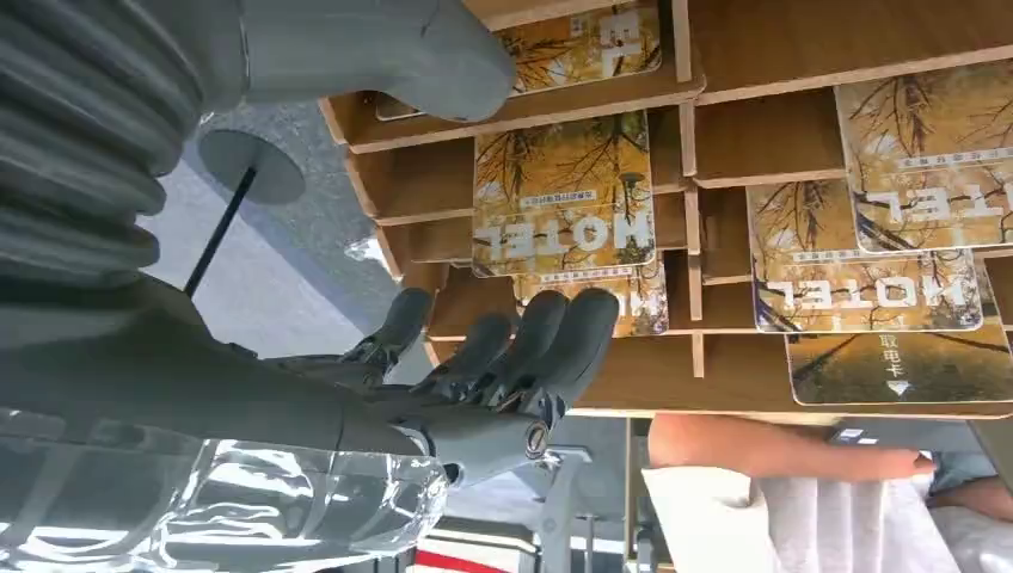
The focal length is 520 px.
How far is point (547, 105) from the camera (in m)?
0.140
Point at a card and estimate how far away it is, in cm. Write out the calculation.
Pixel: (564, 203)
Opposite edges: (474, 203), (650, 186)
Size in pixels = sqrt((650 - 474)^2 + (203 - 186)^2) = 177 px
True size ≈ 5.2 cm
Distance from the camera = focal length * true size / size in pixels = 520 * 5.2 / 177 = 15.3 cm
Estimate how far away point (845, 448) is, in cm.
56.6
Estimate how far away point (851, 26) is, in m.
0.125
